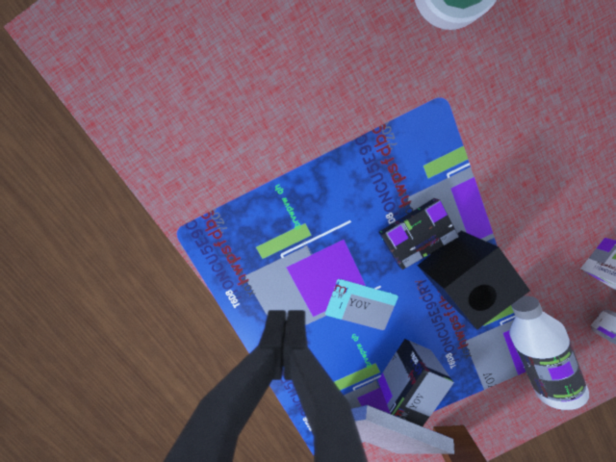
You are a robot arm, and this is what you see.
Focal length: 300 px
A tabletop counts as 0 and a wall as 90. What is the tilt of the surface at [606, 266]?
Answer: 90°
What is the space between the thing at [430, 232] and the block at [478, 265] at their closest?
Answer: 0.005 m
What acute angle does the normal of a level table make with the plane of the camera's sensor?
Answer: 76°
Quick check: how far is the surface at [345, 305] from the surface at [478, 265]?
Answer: 0.167 m
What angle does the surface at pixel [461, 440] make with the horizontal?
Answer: 90°
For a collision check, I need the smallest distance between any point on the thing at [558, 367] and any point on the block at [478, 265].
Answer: 0.047 m
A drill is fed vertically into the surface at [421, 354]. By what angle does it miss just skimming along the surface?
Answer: 0°
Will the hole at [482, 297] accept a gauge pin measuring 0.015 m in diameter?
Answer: yes
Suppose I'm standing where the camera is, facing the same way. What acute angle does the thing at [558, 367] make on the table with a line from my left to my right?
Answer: 61°
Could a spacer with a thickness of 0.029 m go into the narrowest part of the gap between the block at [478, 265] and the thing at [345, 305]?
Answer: yes
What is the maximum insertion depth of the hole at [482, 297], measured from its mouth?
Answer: 0.021 m
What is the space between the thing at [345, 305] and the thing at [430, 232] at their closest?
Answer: 0.039 m
